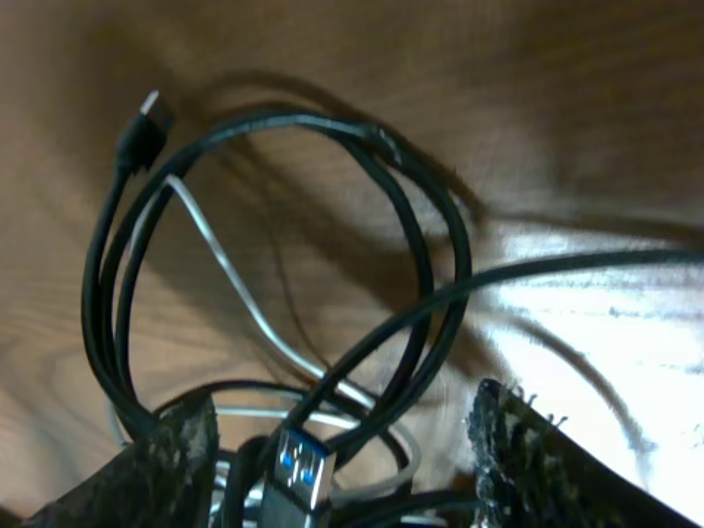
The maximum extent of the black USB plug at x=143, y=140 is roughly 3.0 cm.
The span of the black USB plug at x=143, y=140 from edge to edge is 1.5 cm.
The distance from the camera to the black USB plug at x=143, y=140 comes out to 18.5 cm.
